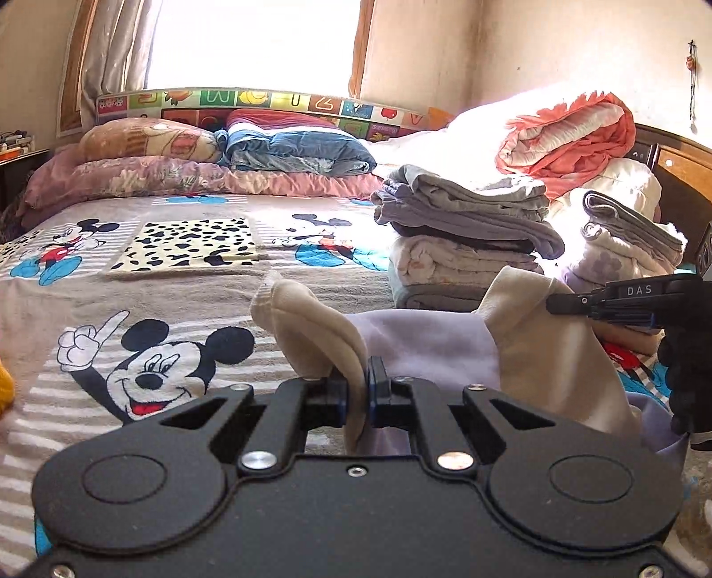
Okay, the orange quilt @ (570, 134) versus the Mickey Mouse blanket @ (147, 356): which one's closer to the camera? Answer: The Mickey Mouse blanket.
Okay, the spot at (294, 18) versus the spot at (180, 222): which one's closer to the camera? Answer: The spot at (180, 222).
Okay, the spot at (148, 292) versus the spot at (263, 339): which one's closer to the camera? Answer: The spot at (263, 339).
Okay, the spot at (235, 296) versus the spot at (366, 199): which one's closer to the camera? Answer: The spot at (235, 296).
